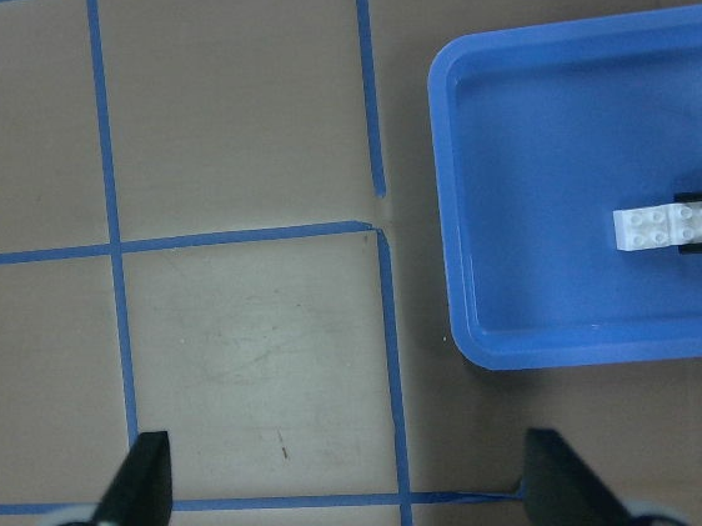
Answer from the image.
For the fingers to line up with the blocks, the hand should shift 257 mm to the right.
As shown by the wrist cam, the gripper reaches the blocks in aim by moving up.
To be level with the blocks, the gripper must still advance 297 mm.
